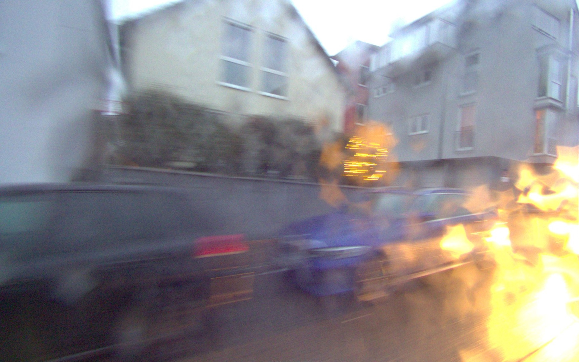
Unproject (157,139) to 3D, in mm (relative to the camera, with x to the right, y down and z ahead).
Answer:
(-2467, -777, 5474)

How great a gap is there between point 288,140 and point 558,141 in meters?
19.8

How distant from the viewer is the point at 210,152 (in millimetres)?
6076

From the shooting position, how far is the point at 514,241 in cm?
798

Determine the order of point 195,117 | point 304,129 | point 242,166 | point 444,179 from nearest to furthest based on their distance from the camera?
1. point 195,117
2. point 242,166
3. point 304,129
4. point 444,179

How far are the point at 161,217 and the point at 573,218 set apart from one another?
7.94 m

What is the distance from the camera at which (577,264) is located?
600 centimetres

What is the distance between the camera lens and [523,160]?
53.4ft

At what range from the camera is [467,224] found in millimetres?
4999

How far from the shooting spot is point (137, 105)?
5333 mm

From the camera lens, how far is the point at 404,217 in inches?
166

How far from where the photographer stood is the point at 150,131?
540 cm

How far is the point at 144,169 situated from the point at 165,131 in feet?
2.62

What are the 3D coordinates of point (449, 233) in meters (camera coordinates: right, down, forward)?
(2.45, 0.75, 4.60)

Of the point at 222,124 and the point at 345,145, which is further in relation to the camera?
the point at 345,145

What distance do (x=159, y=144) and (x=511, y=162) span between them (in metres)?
17.4

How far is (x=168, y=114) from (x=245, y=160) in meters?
1.78

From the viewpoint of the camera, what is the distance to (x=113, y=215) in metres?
2.41

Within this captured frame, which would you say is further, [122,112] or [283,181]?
[283,181]

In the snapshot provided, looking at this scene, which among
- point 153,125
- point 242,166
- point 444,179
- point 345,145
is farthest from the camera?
point 444,179

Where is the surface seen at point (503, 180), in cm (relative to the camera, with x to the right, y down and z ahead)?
(1110, -14, 1556)

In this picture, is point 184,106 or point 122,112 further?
point 184,106

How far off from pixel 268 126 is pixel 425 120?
15.0 metres
